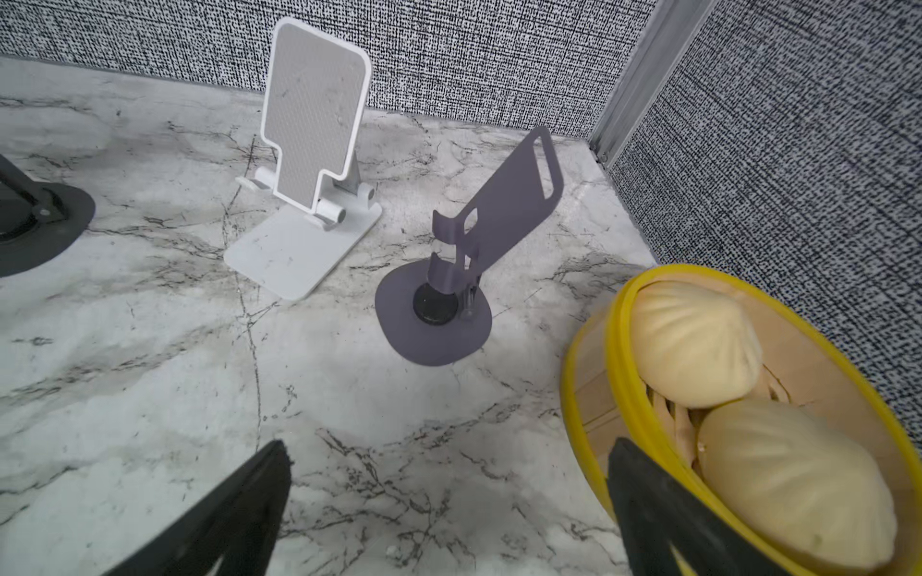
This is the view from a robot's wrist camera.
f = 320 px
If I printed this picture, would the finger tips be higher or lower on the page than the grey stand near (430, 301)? lower
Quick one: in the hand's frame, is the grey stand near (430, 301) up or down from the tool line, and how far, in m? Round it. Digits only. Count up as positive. -0.03
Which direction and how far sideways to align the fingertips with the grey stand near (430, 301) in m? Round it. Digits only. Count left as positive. 0.01
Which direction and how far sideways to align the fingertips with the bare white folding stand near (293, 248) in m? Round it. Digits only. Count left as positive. 0.11
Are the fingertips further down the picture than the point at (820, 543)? no
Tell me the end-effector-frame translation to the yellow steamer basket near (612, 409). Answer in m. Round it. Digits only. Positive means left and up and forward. (-0.09, -0.04, 0.06)
